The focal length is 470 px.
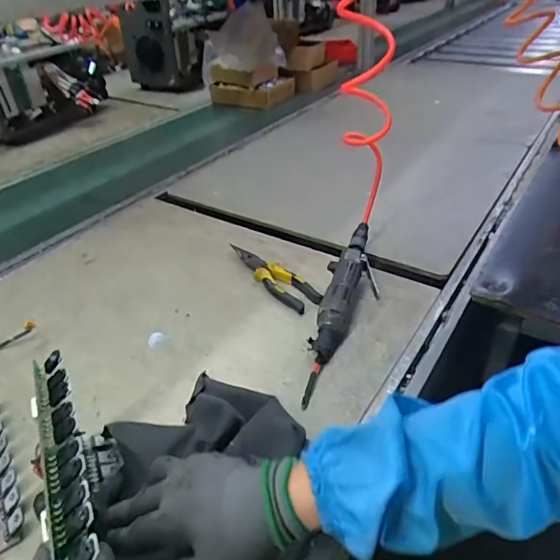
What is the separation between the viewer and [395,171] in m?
1.039

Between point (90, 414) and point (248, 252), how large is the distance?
34.4 centimetres

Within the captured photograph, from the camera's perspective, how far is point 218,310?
0.669 m

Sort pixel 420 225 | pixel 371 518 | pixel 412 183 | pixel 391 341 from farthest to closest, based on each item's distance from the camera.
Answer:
1. pixel 412 183
2. pixel 420 225
3. pixel 391 341
4. pixel 371 518

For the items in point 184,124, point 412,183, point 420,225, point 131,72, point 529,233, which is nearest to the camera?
point 529,233

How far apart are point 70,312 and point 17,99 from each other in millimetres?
893

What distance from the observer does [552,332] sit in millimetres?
605

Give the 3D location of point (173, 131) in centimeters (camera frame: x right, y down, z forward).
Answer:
(-28.0, -39.1, 122.5)

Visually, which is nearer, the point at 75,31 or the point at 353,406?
the point at 353,406

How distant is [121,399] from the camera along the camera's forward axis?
53.5 cm

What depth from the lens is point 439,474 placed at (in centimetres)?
32.3

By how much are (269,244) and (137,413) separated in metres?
0.368

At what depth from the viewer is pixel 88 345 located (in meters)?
0.609

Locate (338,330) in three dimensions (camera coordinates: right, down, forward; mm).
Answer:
(74, 64, 587)

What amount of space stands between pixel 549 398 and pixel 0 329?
2.178 ft

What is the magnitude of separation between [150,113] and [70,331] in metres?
1.037

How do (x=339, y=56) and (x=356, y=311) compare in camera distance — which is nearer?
(x=356, y=311)

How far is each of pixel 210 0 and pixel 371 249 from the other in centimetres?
162.3

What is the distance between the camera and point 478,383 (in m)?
0.696

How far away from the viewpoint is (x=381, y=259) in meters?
0.753

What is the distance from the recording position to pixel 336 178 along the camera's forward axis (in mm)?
1332

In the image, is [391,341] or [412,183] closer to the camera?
[391,341]

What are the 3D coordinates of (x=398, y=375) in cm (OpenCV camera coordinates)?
(14.0, 11.2, 54.8)
